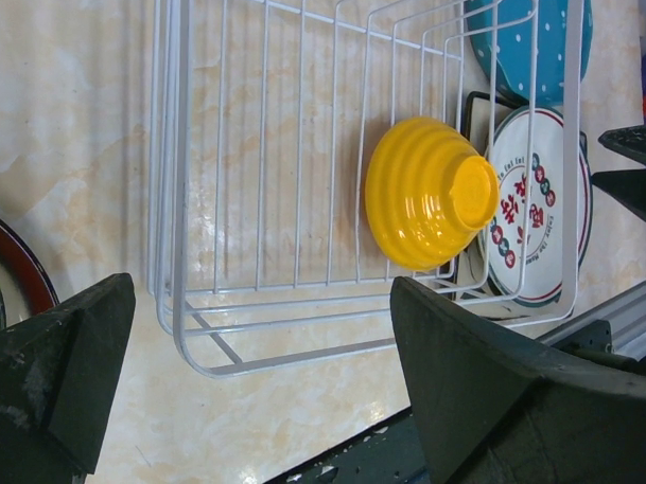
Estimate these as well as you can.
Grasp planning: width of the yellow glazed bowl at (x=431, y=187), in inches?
That'd be about 3.9 in.
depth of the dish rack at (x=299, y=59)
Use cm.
About 34.7 cm.
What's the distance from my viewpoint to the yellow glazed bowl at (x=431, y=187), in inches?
That's 12.6 in.
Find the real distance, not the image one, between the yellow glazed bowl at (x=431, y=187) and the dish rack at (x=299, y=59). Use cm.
Approximately 13.7 cm.
